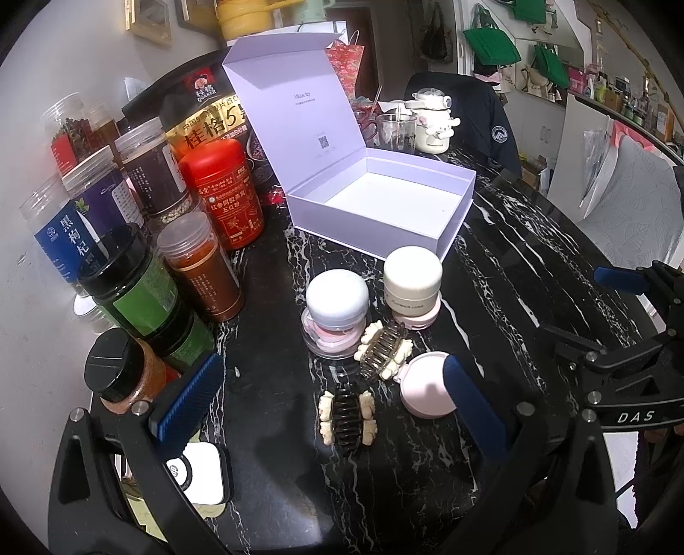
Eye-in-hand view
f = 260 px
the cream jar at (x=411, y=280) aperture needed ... 5.0 cm
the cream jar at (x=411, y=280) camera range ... 21.3 cm
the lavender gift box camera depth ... 42.8 cm
